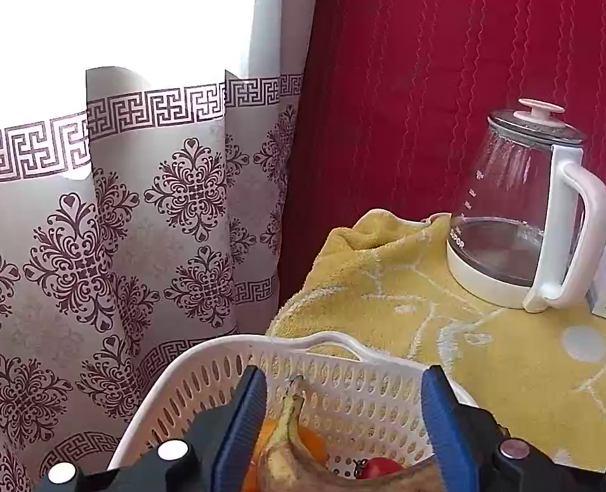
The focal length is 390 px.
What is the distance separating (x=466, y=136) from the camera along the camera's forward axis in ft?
2.430

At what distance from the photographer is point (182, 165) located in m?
0.496

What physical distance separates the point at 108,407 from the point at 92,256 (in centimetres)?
20.3

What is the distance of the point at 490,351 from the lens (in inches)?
11.53

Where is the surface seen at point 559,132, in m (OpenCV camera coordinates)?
(0.232, -0.110, 0.293)

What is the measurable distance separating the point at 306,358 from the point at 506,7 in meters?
0.833

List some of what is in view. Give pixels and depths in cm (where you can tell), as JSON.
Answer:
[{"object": "patterned curtain", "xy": [28, 275], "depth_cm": 32.1}, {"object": "white slotted basket", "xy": [364, 364], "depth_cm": 20.4}, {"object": "red quilted backing", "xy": [567, 21], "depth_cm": 58.9}, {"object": "small red fruit", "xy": [377, 468]}]

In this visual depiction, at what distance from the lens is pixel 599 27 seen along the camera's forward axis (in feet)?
1.836

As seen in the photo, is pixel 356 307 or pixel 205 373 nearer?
pixel 205 373

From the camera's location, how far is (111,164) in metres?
0.452

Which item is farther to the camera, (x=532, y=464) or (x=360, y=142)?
(x=360, y=142)

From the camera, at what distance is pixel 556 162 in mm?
286

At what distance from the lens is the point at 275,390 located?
0.703 feet

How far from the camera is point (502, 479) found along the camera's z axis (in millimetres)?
64

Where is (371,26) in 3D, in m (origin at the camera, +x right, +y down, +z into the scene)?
(0.140, -0.492, 0.763)

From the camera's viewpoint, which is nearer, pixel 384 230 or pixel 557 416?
pixel 557 416

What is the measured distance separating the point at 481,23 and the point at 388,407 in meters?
0.801

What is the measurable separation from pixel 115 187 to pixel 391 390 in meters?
0.427
